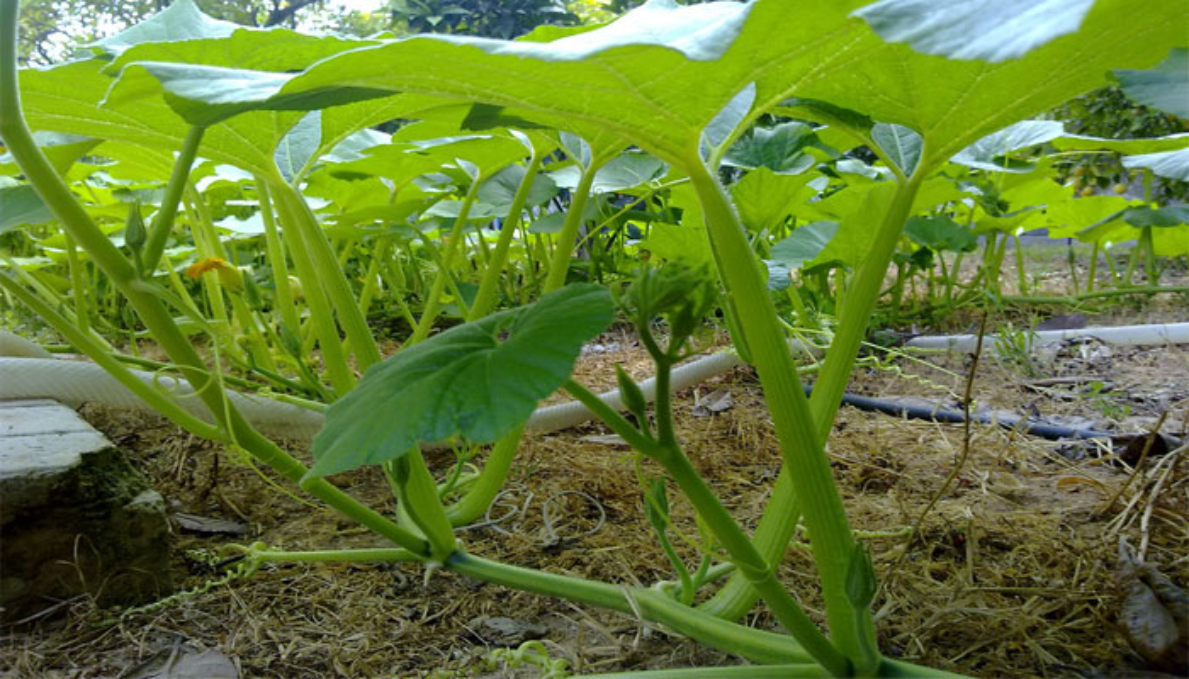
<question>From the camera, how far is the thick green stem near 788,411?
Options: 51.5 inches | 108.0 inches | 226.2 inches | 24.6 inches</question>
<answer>24.6 inches</answer>
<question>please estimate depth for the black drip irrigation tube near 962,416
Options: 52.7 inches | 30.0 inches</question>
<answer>52.7 inches</answer>
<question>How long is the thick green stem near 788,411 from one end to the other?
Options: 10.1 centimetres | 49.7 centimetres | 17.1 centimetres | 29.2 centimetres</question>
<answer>29.2 centimetres</answer>
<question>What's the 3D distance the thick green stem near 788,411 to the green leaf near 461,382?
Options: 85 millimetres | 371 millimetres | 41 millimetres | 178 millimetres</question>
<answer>178 millimetres</answer>
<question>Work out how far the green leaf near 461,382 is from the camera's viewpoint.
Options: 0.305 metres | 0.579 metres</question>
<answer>0.579 metres</answer>
